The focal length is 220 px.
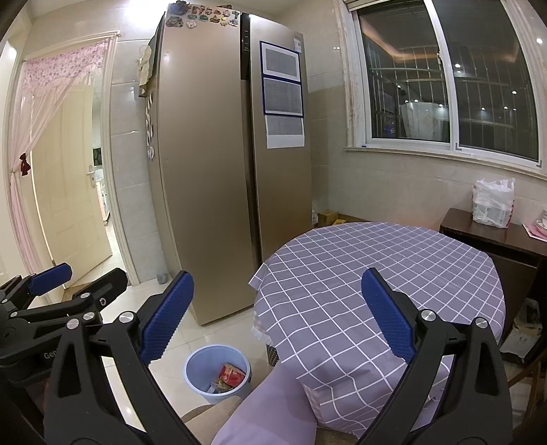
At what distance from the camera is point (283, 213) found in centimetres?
127.0

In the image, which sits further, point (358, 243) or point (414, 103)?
point (414, 103)

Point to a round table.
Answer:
[382, 272]

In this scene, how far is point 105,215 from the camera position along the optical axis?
3.030 m

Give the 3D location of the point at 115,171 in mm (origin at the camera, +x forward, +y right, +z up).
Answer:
(1229, -1142, 347)

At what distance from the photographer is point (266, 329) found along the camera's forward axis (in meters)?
0.319

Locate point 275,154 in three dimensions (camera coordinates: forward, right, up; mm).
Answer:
(1138, 13, 368)

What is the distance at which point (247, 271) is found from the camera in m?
1.214

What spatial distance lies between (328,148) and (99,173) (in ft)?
13.405

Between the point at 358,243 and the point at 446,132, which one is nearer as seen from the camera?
the point at 358,243

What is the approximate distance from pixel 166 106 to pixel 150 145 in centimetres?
38.0

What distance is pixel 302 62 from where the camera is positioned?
3.585 feet

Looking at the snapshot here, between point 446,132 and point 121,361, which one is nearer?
point 121,361

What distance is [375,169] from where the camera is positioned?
4.497 feet

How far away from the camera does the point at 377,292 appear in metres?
0.092

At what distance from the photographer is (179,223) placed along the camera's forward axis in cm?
91.6

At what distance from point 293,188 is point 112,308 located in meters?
1.546

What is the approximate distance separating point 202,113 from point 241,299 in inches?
40.80
